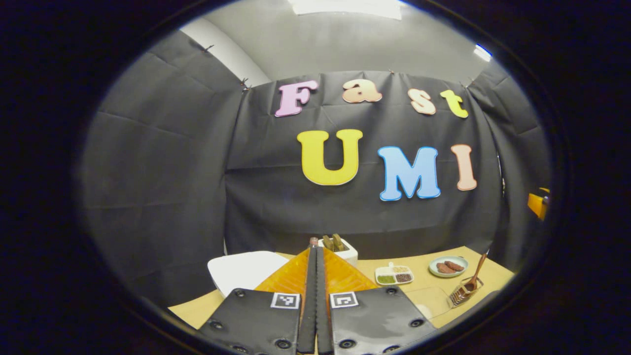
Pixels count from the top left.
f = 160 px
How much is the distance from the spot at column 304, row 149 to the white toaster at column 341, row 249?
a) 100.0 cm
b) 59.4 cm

b) 59.4 cm

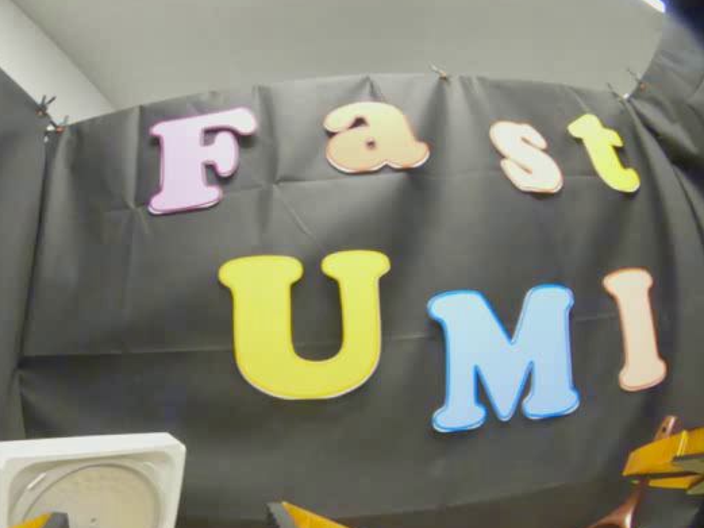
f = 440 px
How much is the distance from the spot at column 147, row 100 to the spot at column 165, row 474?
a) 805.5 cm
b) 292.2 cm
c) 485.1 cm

b) 292.2 cm

